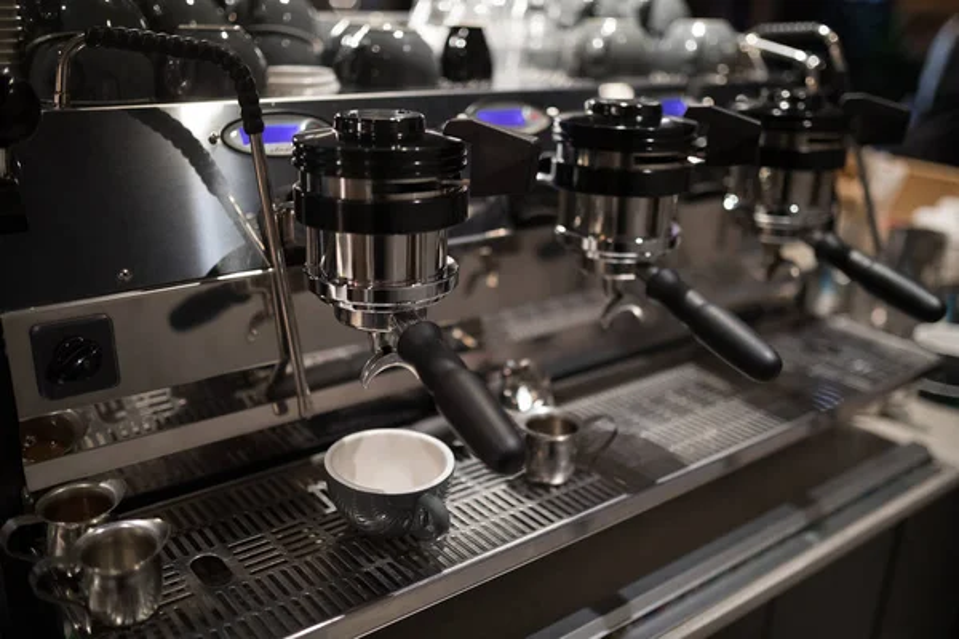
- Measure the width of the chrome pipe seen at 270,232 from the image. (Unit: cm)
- Roughly 1.1 centimetres.
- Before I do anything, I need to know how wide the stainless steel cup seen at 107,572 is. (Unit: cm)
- I'd estimate 6.6 centimetres.
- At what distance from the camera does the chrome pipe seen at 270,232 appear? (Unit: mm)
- About 906 millimetres.
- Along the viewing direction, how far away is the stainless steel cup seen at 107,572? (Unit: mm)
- Estimated at 811 millimetres.
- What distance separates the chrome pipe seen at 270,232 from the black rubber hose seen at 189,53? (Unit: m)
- About 0.135 metres, straight-line.
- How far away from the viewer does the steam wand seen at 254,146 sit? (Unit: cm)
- About 89.2 centimetres.
